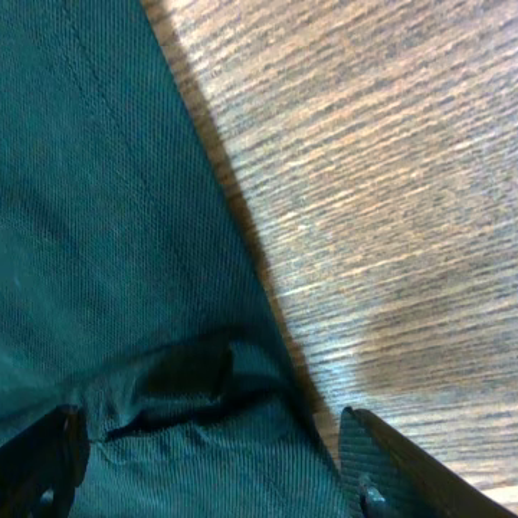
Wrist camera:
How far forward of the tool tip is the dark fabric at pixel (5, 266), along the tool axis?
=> Roughly 4 cm ahead of the tips.
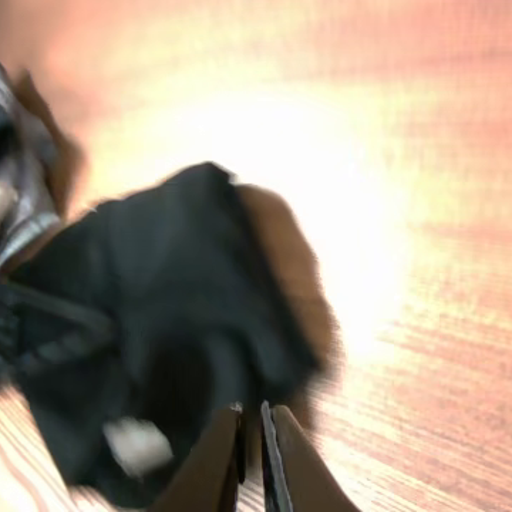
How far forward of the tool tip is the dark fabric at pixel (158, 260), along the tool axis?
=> Roughly 22 cm ahead of the tips.
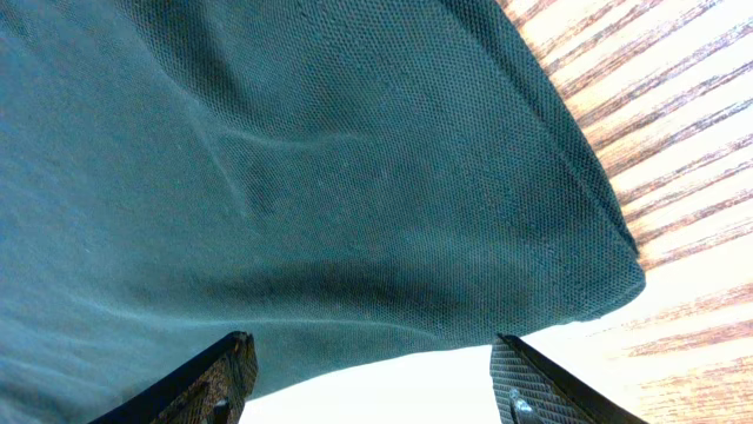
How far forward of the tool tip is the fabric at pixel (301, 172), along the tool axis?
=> Roughly 5 cm ahead of the tips.
